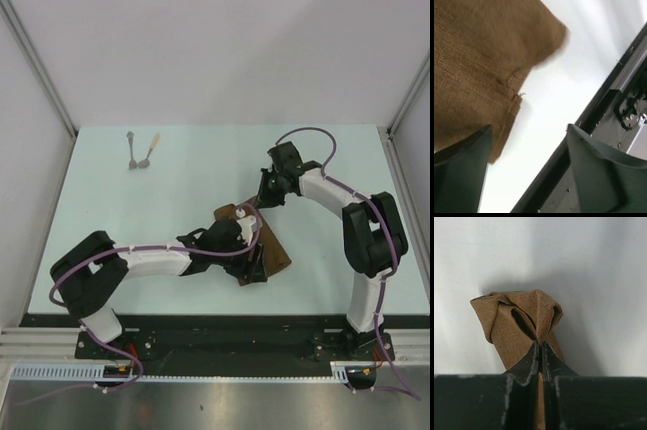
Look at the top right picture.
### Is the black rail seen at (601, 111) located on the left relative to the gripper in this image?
no

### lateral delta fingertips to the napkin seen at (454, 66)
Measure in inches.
left 2.4

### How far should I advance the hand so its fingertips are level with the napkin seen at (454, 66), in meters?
0.034

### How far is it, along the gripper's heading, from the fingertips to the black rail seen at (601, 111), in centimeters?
9.1

